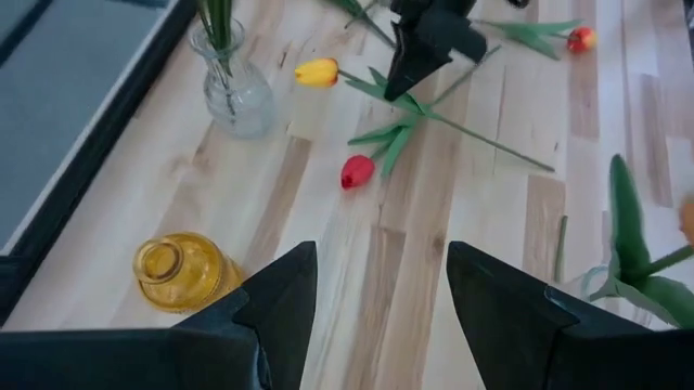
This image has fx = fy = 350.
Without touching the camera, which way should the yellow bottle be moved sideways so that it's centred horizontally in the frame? right
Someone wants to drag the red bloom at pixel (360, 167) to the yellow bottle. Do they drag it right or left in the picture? left
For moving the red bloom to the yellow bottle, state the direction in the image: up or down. down
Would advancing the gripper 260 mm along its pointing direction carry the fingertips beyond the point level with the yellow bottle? yes
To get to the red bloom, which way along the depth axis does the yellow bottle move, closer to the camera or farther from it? farther
